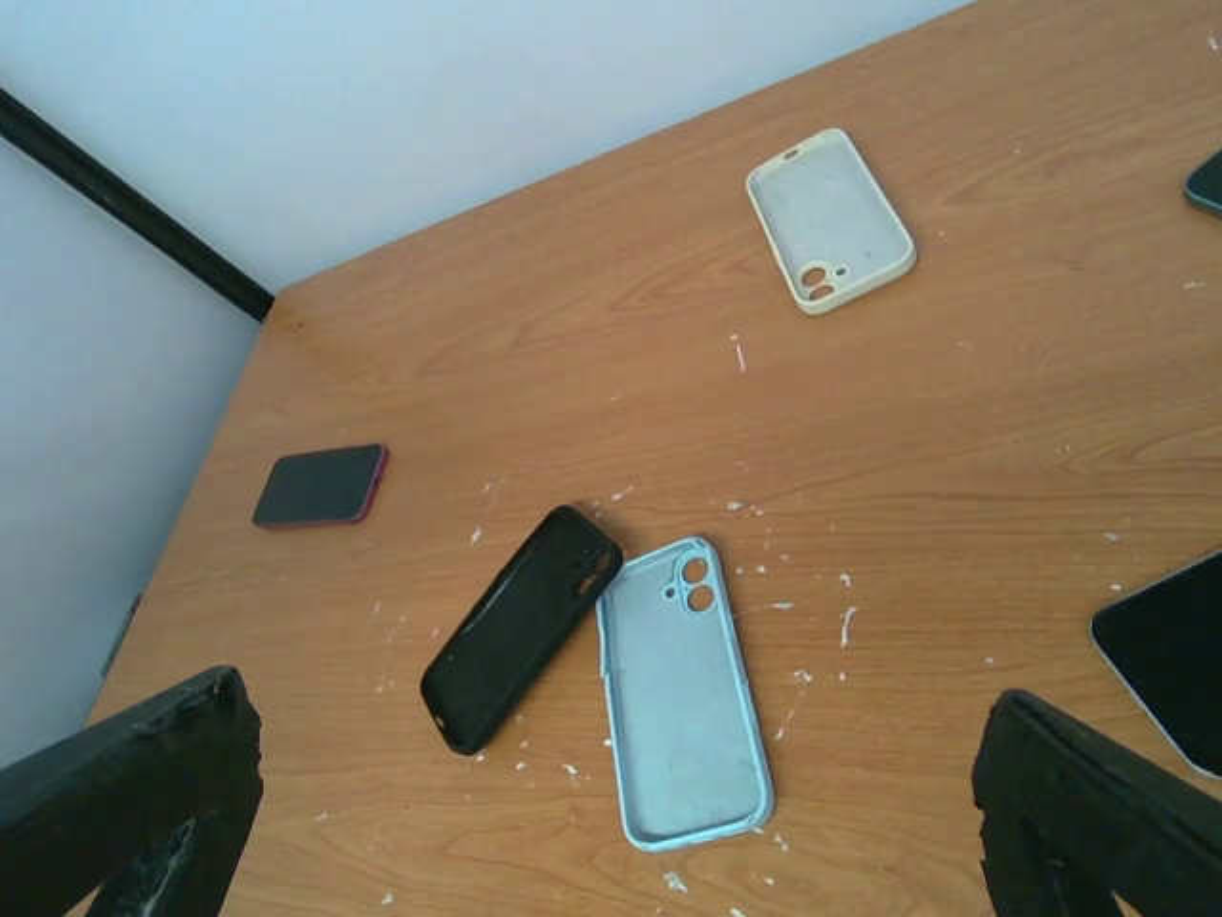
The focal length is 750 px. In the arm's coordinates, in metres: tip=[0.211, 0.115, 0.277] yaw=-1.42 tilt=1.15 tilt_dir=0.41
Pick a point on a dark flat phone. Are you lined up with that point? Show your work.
Dark flat phone: at (1169, 652)
Spot straight below the gripper: (967, 881)
Gap right in the image: about 0.093 m
Gap up in the image: about 0.073 m
Image right, in the arm's axes = (cos(yaw), sin(yaw)) = (cos(-1.42), sin(-1.42)) = (0.150, -0.989)
Image up, in the arm's axes = (-sin(yaw), cos(yaw)) = (0.989, 0.150)
Move = gap right * image right + gap up * image up = 0.093 * (0.150, -0.989) + 0.073 * (0.989, 0.150) = (0.086, -0.081) m
Target = tip + move = (0.211, 0.115) + (0.086, -0.081) = (0.297, 0.034) m
Length of the move = sqrt(0.086^2 + (-0.081)^2) = 0.118 m
Lined up (within 0.02 m)? 0.118 >= 0.02, so no
